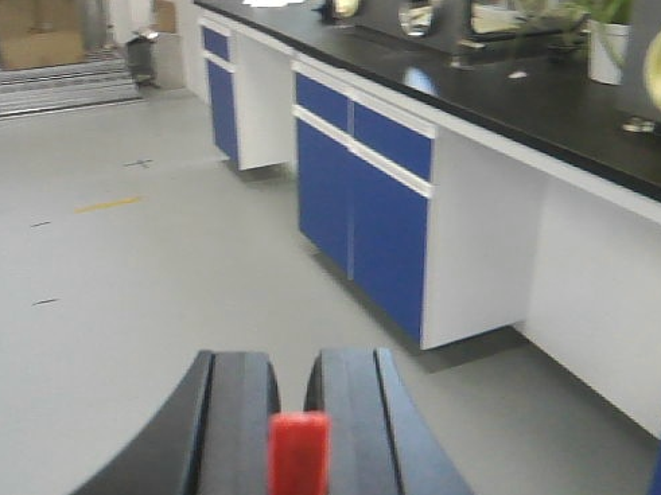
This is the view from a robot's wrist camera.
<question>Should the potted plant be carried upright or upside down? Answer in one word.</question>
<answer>Upright</answer>
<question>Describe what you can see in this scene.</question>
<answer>A long dark counter with blue and white cabinets beneath it runs along the right side of a room with a pale grey floor. A plant in a white pot and some round, shiny items sit on or near the counter, and there are cardboard boxes in the far background. At the bottom, a red object is between two grey gripper fingers.</answer>
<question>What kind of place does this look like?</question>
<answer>A laboratory or workshop room</answer>
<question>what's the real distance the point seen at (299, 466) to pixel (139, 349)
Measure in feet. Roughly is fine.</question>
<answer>6</answer>
